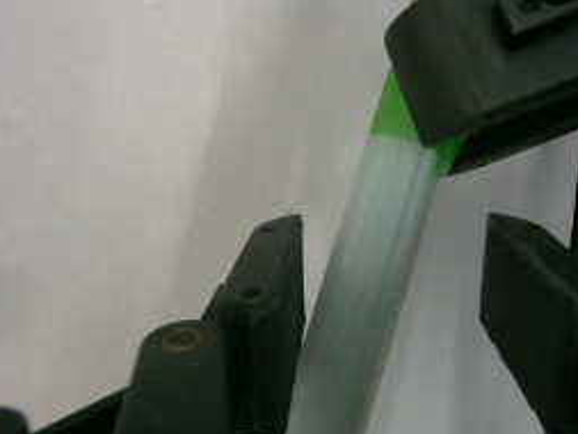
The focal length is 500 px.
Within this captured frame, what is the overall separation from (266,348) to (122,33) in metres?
0.133

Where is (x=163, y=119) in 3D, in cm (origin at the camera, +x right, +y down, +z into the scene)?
(-3.9, -3.0, 16.2)

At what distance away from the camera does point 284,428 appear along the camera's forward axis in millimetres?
77

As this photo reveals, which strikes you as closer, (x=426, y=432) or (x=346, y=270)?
(x=346, y=270)

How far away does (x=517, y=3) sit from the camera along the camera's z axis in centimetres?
7.0

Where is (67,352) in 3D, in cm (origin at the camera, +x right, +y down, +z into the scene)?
(-6.3, 3.9, 15.1)

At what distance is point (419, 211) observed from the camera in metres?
0.089

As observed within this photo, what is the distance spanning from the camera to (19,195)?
0.156m

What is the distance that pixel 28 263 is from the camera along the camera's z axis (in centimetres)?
15.4

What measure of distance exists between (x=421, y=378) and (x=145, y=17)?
5.76 inches

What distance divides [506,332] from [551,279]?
0.062 ft

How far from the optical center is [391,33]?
0.276 ft

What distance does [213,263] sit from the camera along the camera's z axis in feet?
0.513

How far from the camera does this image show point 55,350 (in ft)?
0.494

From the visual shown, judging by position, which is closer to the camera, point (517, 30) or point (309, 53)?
point (517, 30)

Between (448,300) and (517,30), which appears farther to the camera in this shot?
(448,300)

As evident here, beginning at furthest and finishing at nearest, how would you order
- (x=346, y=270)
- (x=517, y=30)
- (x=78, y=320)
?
(x=78, y=320) → (x=346, y=270) → (x=517, y=30)

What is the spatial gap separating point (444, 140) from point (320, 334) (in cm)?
4.0

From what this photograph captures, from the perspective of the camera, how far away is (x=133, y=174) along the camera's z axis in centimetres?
15.9

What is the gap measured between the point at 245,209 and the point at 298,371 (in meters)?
0.079

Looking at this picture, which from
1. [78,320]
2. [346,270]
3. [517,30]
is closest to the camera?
[517,30]

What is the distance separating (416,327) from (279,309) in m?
0.098

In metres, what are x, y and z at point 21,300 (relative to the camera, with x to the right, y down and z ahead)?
(-0.076, 0.024, 0.152)
